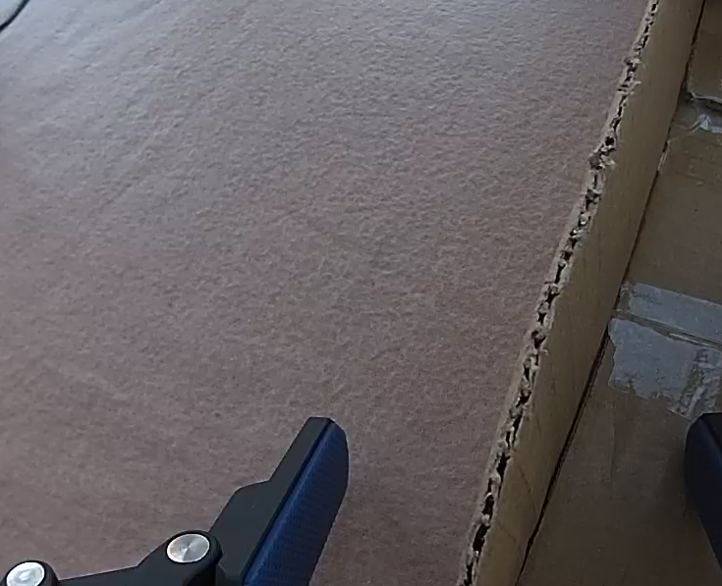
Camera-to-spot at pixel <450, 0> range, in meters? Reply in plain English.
Along the camera's viewing axis, the spot at pixel <450, 0> is 0.21 m out.
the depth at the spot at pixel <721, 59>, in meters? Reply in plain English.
From the viewpoint of this photo, the spot at pixel <721, 59> is 0.16 m away.
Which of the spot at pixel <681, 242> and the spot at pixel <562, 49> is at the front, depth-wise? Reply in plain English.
Comparing the spot at pixel <681, 242> and the spot at pixel <562, 49>, the smaller distance from the camera belongs to the spot at pixel <681, 242>.
